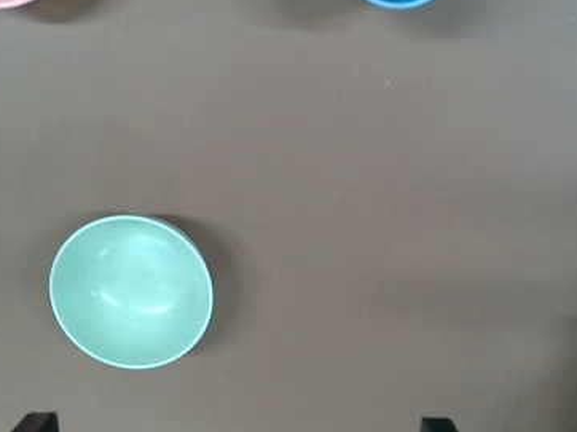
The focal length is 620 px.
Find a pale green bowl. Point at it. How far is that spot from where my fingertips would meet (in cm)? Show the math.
Where the fingertips would meet: at (245, 431), depth ≈ 16.4 cm
Pale green bowl: at (131, 292), depth ≈ 54.9 cm
Ahead = object depth − fingertip depth = 54.9 − 16.4 = 38.5 cm
Right of the fingertips ≈ -12.7 cm
Down from the fingertips ≈ 1.7 cm
Distance = √(ahead² + right² + down²) = √(38.5² + (-12.7)² + 1.7²) = 40.6 cm
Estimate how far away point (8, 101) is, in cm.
52.0
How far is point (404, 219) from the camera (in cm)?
54.0
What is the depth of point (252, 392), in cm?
58.7
